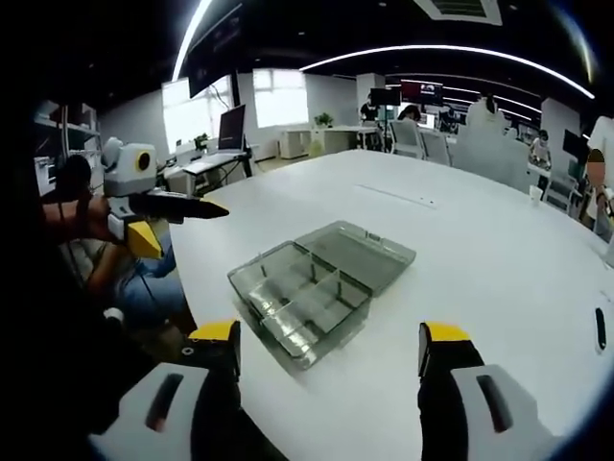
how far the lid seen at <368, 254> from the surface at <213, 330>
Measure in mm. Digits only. 273
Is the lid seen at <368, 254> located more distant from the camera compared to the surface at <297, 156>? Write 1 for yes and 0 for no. 0
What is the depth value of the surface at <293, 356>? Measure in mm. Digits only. 157
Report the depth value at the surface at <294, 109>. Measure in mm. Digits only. 4735
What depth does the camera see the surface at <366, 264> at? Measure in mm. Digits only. 308
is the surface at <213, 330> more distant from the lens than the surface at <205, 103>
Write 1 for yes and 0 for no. 0
